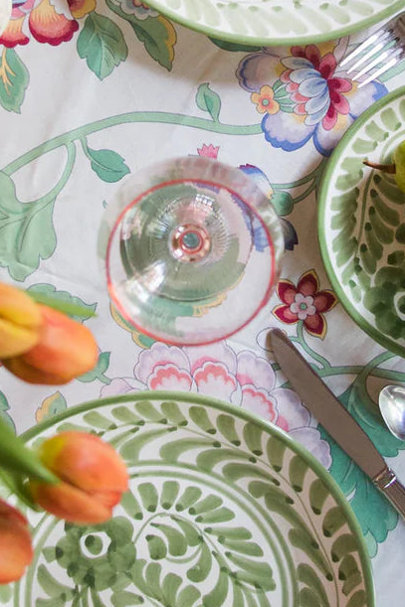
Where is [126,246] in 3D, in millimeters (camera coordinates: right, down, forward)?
(-61, -46, 735)

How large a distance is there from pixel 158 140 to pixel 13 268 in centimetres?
16

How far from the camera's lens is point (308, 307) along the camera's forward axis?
2.47 feet

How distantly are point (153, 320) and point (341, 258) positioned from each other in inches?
6.2

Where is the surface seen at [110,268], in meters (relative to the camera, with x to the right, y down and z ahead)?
(-0.07, -0.03, 0.73)

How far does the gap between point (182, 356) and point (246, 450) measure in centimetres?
9

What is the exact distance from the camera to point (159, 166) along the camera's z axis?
71 centimetres

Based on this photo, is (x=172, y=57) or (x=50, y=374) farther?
(x=172, y=57)

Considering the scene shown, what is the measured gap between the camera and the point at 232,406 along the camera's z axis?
71 cm

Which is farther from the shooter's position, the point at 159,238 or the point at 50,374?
the point at 159,238

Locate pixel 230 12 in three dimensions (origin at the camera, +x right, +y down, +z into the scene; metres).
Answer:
(0.02, -0.23, 0.72)

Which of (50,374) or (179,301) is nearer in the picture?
(50,374)

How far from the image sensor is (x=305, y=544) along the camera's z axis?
75 cm

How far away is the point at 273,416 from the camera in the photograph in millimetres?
759

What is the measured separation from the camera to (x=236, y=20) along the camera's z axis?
71 centimetres

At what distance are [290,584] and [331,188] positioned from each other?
1.02 feet

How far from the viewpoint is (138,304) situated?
73 cm

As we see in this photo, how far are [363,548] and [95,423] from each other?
0.73ft

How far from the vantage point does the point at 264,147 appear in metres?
0.74

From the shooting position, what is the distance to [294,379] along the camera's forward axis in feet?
2.46

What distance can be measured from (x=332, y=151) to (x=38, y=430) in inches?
12.4
